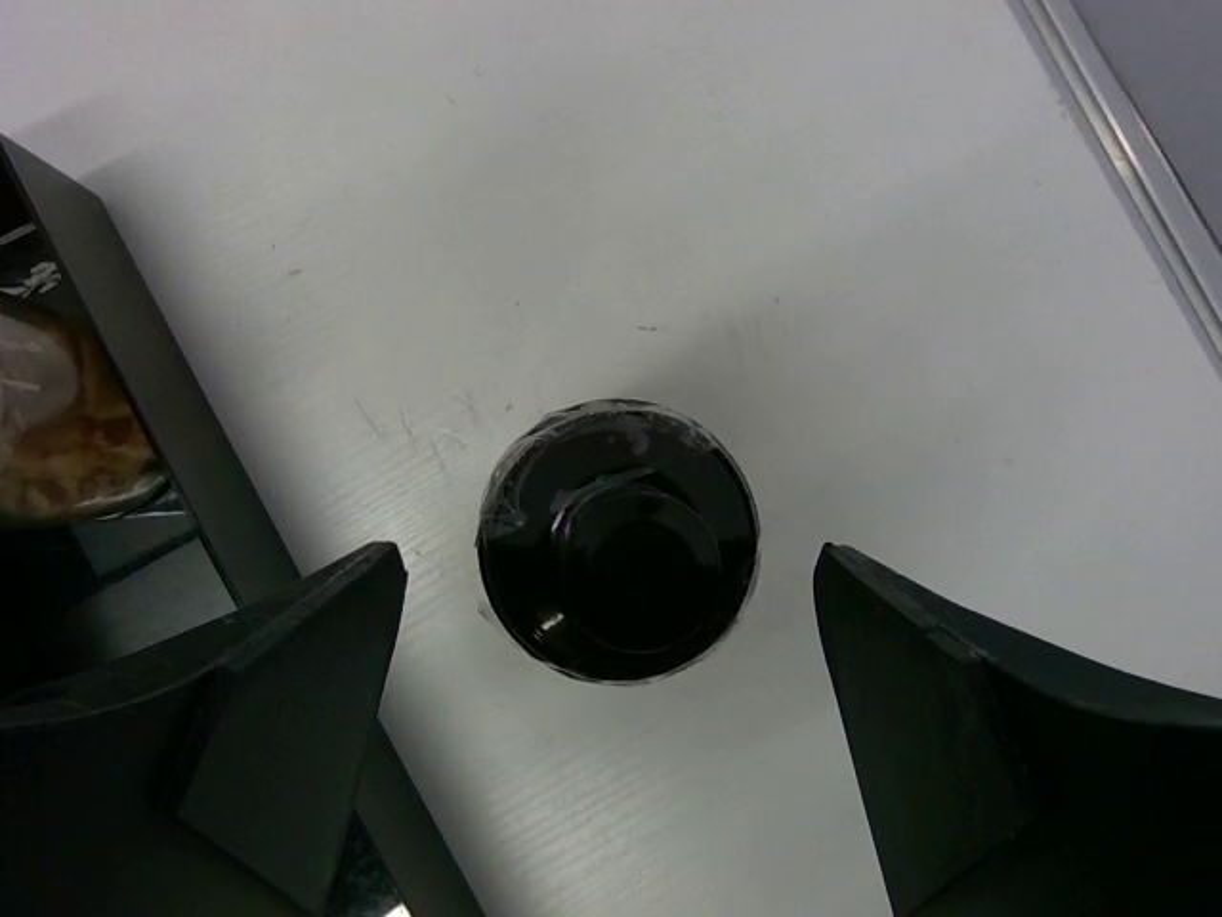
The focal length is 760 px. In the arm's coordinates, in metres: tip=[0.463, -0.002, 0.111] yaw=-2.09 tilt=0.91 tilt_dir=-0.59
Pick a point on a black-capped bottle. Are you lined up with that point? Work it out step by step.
Black-capped bottle: at (617, 539)
Spot straight below the gripper: (604, 560)
Error right in the picture: about 0.000 m
Error up in the picture: about 0.006 m
Picture right, in the arm's axes = (cos(yaw), sin(yaw)) = (cos(-2.09), sin(-2.09)) = (-0.496, -0.868)
Picture up, in the arm's axes = (-sin(yaw), cos(yaw)) = (0.868, -0.496)
Move = error right * picture right + error up * picture up = 0.000 * (-0.496, -0.868) + 0.006 * (0.868, -0.496) = (0.005, -0.003) m
Goal = tip + move = (0.463, -0.002) + (0.005, -0.003) = (0.468, -0.005) m
Length of the move = sqrt(0.005^2 + (-0.003)^2) = 0.006 m
Lined up (within 0.02 m)? 0.006 < 0.02, so yes
